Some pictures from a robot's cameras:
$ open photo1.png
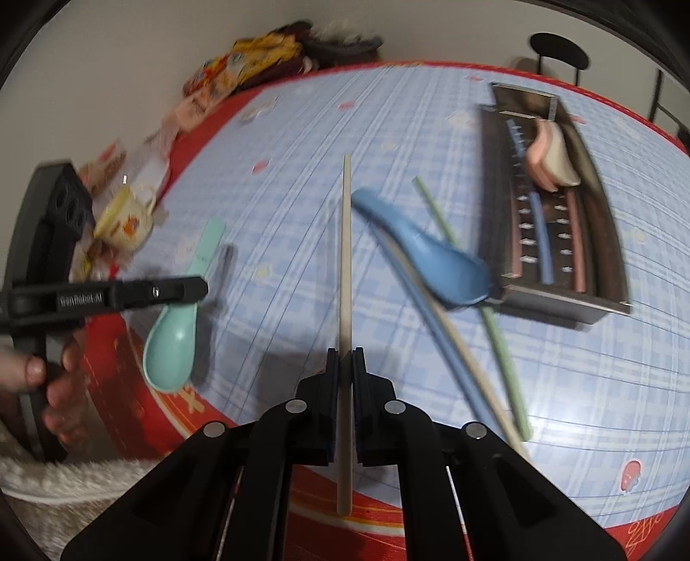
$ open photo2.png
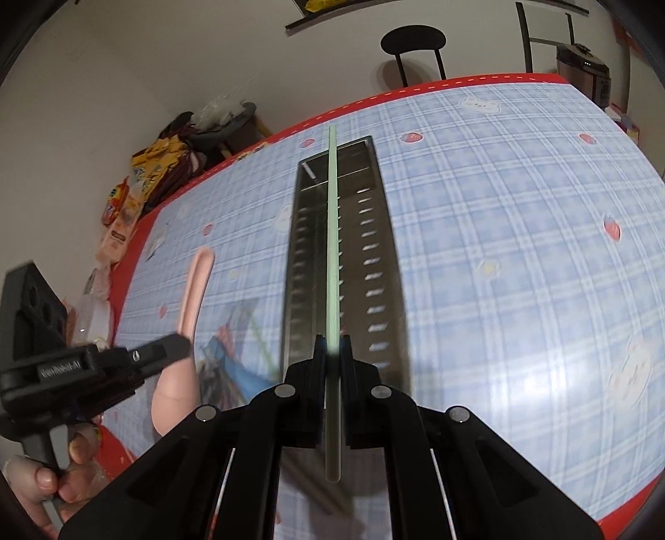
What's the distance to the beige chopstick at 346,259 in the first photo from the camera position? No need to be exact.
15cm.

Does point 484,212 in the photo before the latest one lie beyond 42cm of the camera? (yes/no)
No.

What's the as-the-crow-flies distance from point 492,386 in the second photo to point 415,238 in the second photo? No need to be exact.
14cm.

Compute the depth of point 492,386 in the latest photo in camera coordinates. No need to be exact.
14cm.

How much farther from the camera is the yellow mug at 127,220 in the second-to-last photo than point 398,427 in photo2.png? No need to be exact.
24cm.

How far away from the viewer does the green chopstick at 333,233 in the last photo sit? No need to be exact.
14cm.

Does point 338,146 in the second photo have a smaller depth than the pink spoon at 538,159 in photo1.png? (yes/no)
No.

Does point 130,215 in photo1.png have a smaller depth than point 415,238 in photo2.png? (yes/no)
No.

